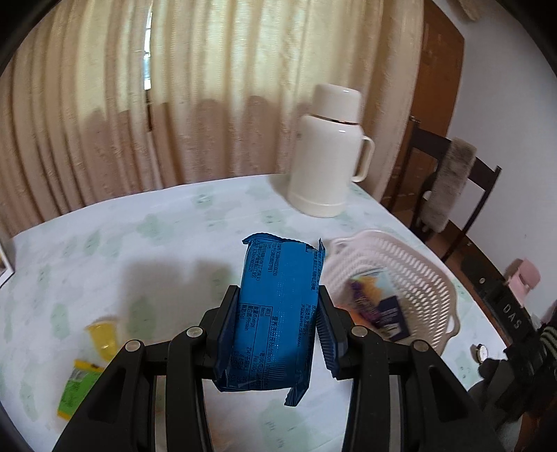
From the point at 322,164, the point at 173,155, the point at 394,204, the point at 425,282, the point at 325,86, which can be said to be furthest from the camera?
the point at 394,204

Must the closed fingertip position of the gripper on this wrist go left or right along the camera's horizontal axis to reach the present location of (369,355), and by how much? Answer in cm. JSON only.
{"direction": "right", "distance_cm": 3.2}

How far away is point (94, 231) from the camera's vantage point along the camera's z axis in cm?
30.6

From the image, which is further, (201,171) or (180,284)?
(201,171)

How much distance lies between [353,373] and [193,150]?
32.06 inches

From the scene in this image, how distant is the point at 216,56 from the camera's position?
570 millimetres

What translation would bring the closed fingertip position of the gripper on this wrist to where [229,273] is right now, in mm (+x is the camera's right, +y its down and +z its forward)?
(-66, 16, 157)

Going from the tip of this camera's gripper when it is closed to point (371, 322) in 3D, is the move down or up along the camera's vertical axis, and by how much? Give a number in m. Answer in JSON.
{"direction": "down", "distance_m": 0.066}

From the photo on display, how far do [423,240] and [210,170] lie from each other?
0.98 meters

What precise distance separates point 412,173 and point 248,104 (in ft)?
5.41

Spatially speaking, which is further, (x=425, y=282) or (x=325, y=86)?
(x=325, y=86)

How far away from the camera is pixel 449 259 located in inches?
57.90

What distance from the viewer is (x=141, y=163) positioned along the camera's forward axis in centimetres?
65.9

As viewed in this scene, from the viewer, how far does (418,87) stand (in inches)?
39.73

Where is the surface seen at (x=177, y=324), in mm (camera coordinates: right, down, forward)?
(-120, 105, 220)

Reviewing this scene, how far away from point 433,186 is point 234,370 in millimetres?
839

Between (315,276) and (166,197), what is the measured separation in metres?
0.38

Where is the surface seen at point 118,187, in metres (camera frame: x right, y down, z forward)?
(-0.649, -0.198, 0.685)

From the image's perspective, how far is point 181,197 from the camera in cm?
39.4

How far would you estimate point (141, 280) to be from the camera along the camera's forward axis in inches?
10.05

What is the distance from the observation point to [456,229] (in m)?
1.62

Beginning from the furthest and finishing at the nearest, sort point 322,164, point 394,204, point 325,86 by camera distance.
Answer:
point 394,204 > point 322,164 > point 325,86

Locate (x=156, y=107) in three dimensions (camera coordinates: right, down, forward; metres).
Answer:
(-0.442, -0.471, 0.589)

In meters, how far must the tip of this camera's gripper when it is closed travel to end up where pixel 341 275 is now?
0.16

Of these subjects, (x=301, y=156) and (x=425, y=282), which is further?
(x=301, y=156)

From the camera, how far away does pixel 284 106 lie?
2.451 ft

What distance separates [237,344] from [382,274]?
239 mm
